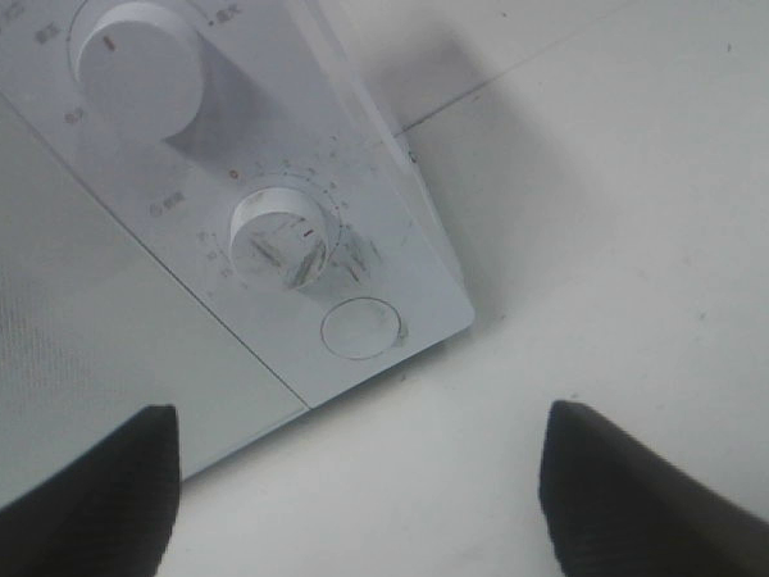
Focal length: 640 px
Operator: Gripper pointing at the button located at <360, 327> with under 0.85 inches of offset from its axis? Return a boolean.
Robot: False
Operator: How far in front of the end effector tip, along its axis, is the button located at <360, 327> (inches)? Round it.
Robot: 6 inches.
